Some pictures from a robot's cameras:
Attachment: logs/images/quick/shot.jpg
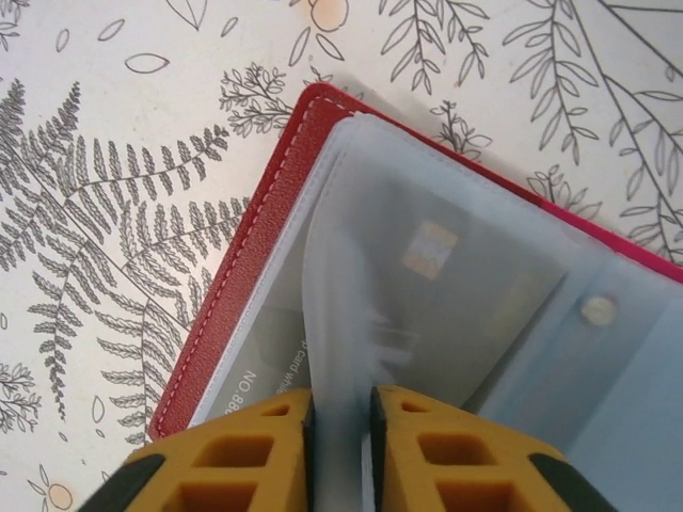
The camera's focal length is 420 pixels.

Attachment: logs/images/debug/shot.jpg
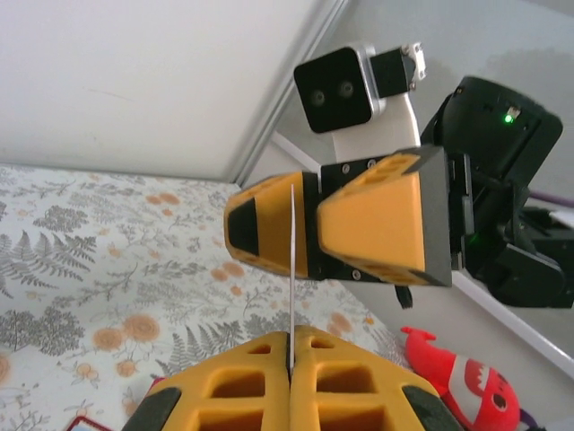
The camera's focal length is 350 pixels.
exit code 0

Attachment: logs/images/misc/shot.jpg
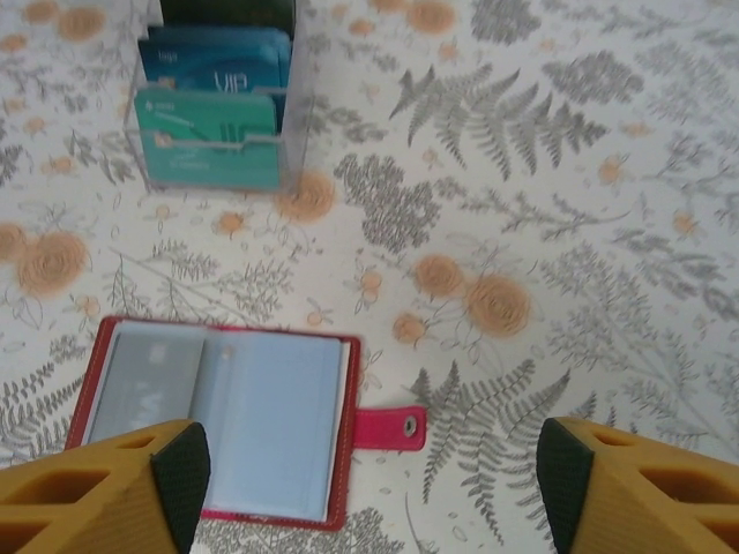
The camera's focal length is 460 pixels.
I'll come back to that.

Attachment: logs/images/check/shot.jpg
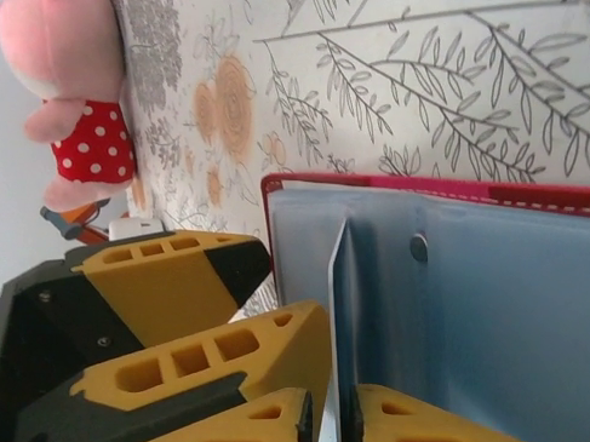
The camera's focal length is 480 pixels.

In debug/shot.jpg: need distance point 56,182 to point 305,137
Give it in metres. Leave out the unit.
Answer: 0.60
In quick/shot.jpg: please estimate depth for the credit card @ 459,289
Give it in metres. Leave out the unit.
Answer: 0.09
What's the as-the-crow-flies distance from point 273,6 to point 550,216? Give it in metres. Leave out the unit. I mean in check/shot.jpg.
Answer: 0.12
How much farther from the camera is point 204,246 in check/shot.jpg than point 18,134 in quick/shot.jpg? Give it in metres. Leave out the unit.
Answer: 0.06
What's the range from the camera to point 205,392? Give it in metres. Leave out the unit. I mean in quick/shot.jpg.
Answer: 0.11
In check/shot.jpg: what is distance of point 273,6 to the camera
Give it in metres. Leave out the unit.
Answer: 0.16
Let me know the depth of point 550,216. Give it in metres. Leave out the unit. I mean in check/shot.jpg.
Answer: 0.08
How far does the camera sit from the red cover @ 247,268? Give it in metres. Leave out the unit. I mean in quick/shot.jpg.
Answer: 0.11
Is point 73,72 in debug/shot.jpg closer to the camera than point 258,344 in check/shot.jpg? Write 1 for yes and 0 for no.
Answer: 0
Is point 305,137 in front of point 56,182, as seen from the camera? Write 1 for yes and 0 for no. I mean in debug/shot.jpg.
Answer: 0
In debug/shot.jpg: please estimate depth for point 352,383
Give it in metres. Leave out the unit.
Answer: 0.07
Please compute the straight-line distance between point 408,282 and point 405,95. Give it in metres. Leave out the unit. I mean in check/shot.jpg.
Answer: 0.04
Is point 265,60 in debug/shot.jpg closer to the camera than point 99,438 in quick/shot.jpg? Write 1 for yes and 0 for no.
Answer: 0
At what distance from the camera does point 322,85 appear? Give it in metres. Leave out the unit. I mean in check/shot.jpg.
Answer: 0.14
